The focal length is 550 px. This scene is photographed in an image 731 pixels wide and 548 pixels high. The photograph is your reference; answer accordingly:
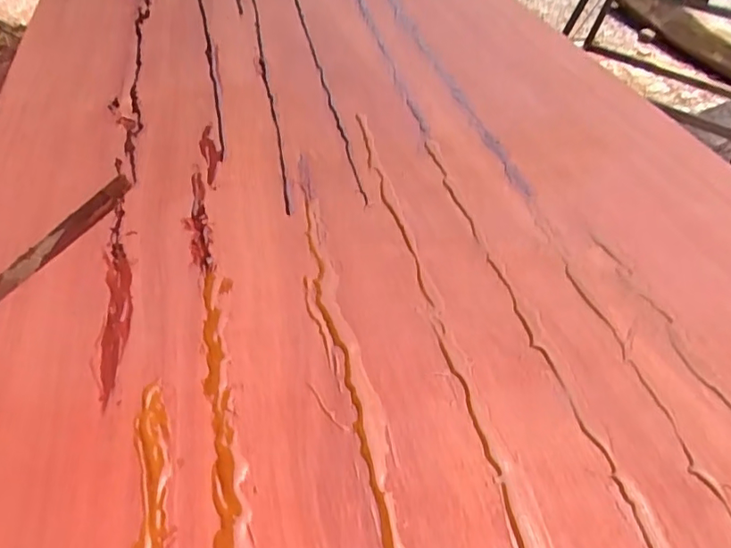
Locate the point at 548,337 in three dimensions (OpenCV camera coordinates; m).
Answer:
(0.137, 0.048, 0.427)

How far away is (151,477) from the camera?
1.083 ft

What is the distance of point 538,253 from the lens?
49.2 centimetres

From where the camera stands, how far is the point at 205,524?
0.312 m

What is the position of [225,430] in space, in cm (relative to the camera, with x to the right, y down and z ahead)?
(-9.2, 10.3, 35.1)

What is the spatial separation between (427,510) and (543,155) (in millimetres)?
400

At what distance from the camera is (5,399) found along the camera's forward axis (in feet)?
1.172

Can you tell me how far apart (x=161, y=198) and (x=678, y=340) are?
0.456m

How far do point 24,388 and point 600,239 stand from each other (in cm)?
48.2

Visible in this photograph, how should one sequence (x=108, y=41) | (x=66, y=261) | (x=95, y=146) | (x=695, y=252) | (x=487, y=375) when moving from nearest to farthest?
(x=487, y=375) → (x=66, y=261) → (x=695, y=252) → (x=95, y=146) → (x=108, y=41)

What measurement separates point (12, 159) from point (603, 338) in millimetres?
589

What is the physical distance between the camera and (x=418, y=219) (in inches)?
20.57

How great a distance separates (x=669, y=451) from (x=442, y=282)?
0.628 feet

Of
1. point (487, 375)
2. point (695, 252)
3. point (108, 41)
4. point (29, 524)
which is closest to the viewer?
point (29, 524)

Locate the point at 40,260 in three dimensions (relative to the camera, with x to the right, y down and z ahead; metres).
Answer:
(-0.192, -0.008, 0.309)

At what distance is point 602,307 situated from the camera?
456 mm

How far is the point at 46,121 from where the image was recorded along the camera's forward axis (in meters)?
0.605

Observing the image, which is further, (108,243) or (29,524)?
(108,243)

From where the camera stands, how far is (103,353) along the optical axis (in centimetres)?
38.7

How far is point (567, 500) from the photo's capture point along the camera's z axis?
13.37 inches

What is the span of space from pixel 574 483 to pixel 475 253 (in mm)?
202

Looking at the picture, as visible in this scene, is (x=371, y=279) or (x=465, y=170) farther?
(x=465, y=170)

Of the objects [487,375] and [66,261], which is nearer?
[487,375]
